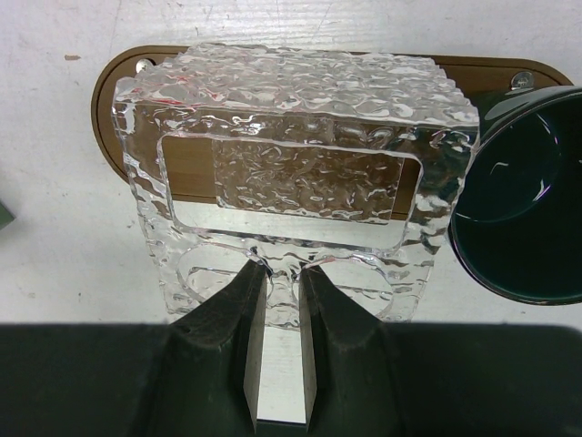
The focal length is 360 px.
The depth at point (477, 219) is 22.1 cm.
The 3D distance between point (520, 245) and point (268, 224) comes to 14.9 cm.
Point (208, 239) and point (286, 358) are 24.1 cm apart.
The actual distance between point (52, 55) and point (426, 85) is close to 26.7 cm.
